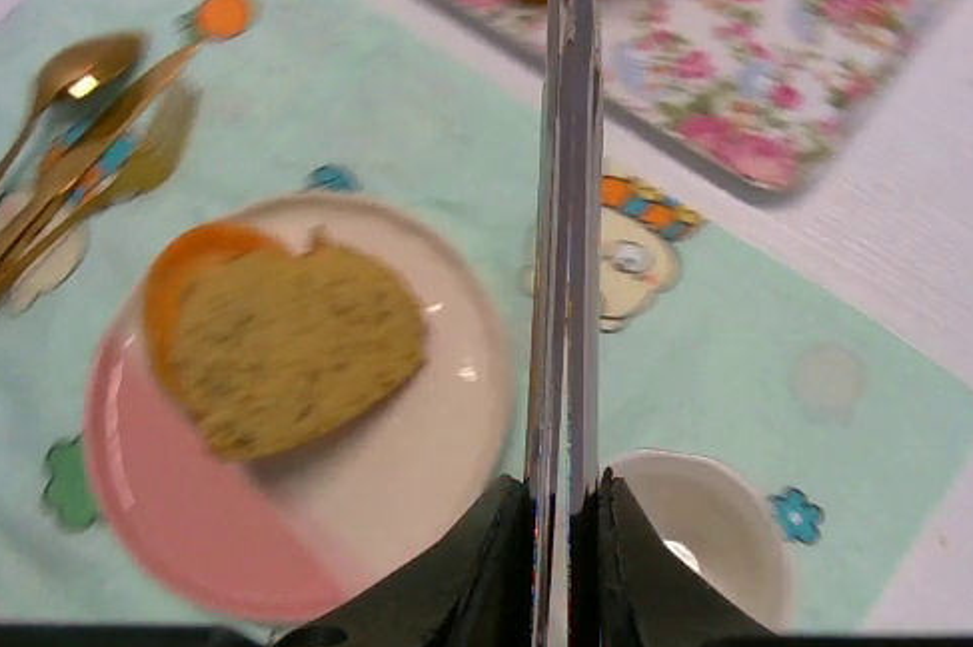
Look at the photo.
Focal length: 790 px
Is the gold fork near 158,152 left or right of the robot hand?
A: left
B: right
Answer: A
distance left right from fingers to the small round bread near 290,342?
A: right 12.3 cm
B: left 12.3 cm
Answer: B
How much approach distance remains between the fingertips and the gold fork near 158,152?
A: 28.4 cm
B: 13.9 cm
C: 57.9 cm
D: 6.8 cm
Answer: A
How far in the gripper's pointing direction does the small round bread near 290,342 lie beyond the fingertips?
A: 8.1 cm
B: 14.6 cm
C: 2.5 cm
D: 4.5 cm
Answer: B
